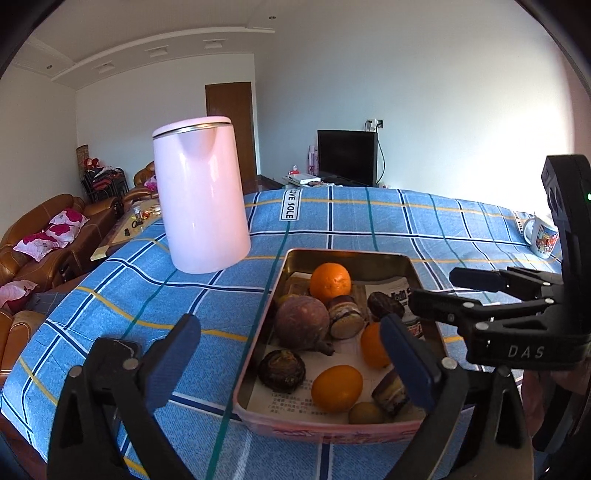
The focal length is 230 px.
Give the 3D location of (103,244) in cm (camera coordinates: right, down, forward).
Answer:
(-132.8, -6.0, 120.9)

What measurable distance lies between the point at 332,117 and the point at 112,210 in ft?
9.725

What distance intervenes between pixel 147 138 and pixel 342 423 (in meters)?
4.334

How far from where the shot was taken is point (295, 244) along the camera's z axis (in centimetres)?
37.1

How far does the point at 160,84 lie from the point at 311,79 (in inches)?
108.30

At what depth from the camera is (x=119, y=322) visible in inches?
8.27

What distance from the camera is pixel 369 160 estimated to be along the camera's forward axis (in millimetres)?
1506

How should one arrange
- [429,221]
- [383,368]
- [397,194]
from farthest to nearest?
1. [397,194]
2. [429,221]
3. [383,368]

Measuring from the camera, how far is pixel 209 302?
0.250 metres

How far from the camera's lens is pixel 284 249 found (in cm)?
36.0

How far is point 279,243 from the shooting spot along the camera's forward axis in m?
0.379

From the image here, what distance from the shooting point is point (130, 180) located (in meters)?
3.129

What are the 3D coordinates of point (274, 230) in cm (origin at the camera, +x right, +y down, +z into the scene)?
(-2.7, -4.0, 41.2)

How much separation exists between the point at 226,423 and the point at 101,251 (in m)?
1.559

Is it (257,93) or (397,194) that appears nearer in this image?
(397,194)

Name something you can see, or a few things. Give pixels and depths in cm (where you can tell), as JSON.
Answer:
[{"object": "pink metal tin", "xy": [259, 351]}, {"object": "TV", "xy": [347, 157], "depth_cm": 171.5}, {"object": "purple-brown round fruit", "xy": [302, 323], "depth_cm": 17.6}, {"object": "tall pink kettle", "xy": [201, 196], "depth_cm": 27.0}, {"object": "printed mug", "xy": [541, 236]}]

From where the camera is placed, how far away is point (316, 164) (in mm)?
2271

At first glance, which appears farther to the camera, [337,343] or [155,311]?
[155,311]
